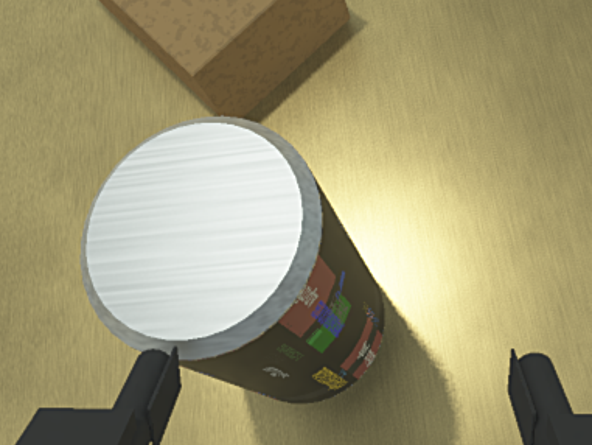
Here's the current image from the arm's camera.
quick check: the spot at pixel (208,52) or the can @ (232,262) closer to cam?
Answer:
The can @ (232,262)
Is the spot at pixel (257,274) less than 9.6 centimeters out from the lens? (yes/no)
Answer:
No
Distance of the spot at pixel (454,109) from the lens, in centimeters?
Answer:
About 30.5 centimeters
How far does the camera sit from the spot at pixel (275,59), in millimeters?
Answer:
About 317 millimeters
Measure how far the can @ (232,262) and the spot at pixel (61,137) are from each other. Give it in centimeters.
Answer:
About 21.4 centimeters
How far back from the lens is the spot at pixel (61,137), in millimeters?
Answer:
About 355 millimeters
